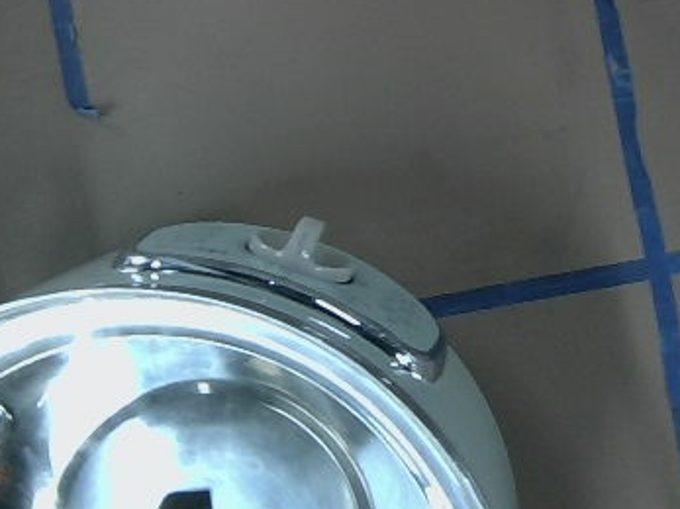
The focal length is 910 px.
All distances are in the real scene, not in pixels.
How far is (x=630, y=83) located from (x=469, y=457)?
0.188 metres

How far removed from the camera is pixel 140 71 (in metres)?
0.413

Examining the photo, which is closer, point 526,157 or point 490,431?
point 490,431

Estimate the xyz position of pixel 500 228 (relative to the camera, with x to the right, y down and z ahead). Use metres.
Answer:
(0.072, -0.012, 0.402)

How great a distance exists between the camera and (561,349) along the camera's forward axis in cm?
40.5

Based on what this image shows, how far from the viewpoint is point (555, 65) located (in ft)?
1.280

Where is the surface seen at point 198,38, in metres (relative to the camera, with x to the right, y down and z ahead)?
(-0.063, -0.097, 0.408)

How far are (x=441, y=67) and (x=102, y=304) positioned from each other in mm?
184

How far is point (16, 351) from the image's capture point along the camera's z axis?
0.306m

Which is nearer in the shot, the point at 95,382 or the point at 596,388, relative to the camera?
the point at 95,382

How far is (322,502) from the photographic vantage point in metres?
0.383

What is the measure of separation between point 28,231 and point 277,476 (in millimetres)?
160

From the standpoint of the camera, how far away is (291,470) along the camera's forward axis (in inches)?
15.11

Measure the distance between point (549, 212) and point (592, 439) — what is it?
104 millimetres

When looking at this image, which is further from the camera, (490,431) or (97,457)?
(97,457)

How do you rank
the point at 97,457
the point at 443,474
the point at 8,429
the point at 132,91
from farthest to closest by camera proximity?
the point at 132,91
the point at 97,457
the point at 8,429
the point at 443,474

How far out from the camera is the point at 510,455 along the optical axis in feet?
1.353

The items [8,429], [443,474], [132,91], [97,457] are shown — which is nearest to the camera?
[443,474]

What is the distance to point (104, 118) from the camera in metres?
0.417

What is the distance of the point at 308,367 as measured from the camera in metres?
0.293

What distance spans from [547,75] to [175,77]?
167 millimetres

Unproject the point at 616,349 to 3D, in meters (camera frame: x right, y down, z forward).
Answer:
(0.124, 0.043, 0.402)

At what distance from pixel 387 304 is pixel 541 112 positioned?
0.128 meters
